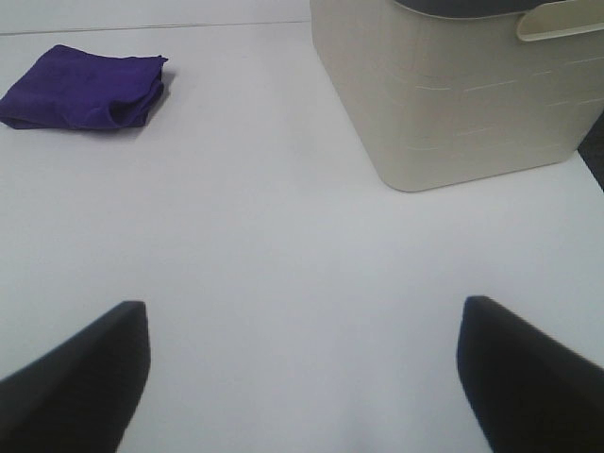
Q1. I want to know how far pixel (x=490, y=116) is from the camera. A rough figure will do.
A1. The camera is 413 mm from pixel (x=490, y=116).

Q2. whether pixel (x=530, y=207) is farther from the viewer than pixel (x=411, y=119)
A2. Yep.

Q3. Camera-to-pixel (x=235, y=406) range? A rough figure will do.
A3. I'd estimate 348 mm.

